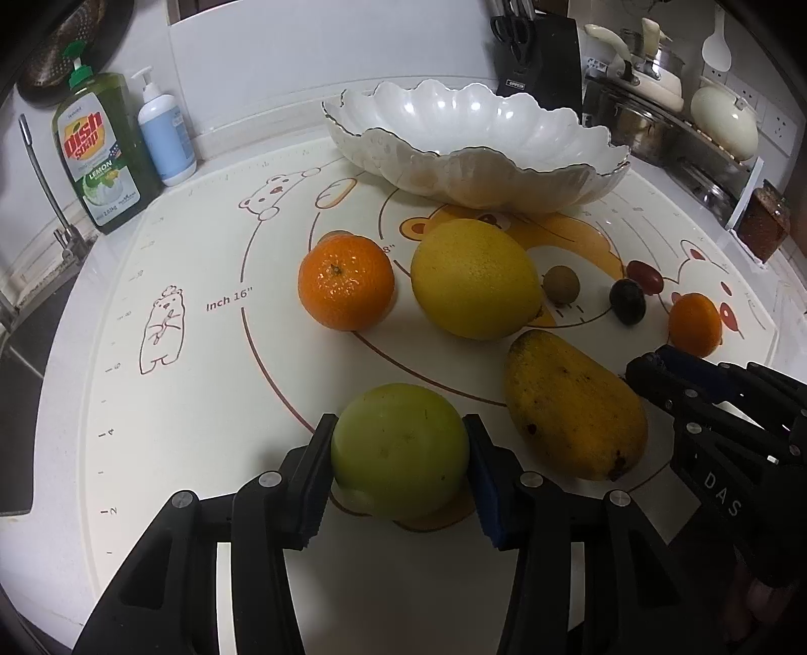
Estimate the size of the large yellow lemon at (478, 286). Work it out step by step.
Actual size ≈ 5.9 cm
Opposite edges: (436, 225), (511, 334)
Size in pixels = √((511 − 436)² + (334 − 225)²) = 132 px
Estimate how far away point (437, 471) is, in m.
0.086
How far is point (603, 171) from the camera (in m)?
0.199
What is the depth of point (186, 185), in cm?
29.5
